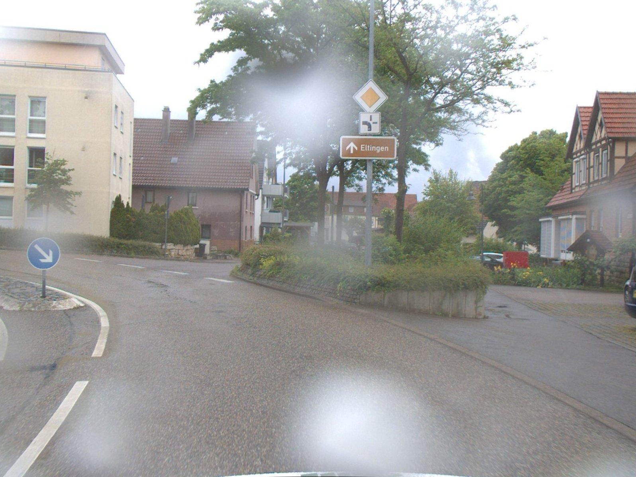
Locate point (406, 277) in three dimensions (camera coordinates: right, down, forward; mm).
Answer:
(1941, 824, 14165)

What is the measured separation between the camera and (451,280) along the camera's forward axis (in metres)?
13.8

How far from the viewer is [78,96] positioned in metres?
37.0

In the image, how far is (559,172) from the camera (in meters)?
54.2

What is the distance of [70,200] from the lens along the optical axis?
37.0 m

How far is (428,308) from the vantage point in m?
13.6

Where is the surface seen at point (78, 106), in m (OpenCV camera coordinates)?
(-13.88, -7.28, 37.07)

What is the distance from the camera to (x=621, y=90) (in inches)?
1260

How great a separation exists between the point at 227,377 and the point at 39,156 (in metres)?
38.4

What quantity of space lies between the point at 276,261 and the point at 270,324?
7.12 m

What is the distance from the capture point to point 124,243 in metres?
32.9

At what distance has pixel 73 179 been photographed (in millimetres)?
36988

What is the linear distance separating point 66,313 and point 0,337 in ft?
9.27

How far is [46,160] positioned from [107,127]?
386 cm

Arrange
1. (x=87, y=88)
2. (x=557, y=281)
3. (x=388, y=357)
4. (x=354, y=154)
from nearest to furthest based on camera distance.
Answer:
(x=388, y=357) → (x=354, y=154) → (x=557, y=281) → (x=87, y=88)

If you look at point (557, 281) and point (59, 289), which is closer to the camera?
point (59, 289)

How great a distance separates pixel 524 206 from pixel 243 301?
39184mm

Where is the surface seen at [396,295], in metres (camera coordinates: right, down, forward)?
(1.65, 1.14, 13.44)

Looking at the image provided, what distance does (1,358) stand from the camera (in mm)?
7821

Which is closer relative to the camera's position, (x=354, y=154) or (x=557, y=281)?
(x=354, y=154)

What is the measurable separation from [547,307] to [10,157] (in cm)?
3437

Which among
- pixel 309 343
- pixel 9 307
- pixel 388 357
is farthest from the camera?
pixel 9 307

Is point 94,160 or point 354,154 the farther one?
point 94,160
